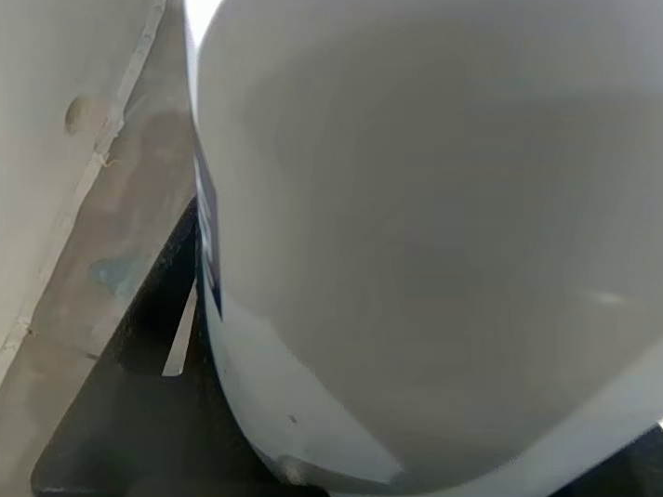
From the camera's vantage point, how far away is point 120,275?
0.278m

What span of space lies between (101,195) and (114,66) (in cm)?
6.2

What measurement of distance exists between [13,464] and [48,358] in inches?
1.91

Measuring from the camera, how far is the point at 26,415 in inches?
10.35

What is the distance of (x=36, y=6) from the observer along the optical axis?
21.0 cm

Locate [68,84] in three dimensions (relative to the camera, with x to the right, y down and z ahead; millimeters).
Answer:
(-111, -69, 243)

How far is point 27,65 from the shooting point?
0.702 feet

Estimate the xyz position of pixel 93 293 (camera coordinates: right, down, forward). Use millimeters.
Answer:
(-113, 21, 275)

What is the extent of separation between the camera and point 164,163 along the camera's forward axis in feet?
0.952

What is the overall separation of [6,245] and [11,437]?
90mm

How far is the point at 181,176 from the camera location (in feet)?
0.954

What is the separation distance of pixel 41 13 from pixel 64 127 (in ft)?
0.170

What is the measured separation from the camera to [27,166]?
23.3cm

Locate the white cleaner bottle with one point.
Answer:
[481, 225]

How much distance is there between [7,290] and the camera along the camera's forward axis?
0.248 m
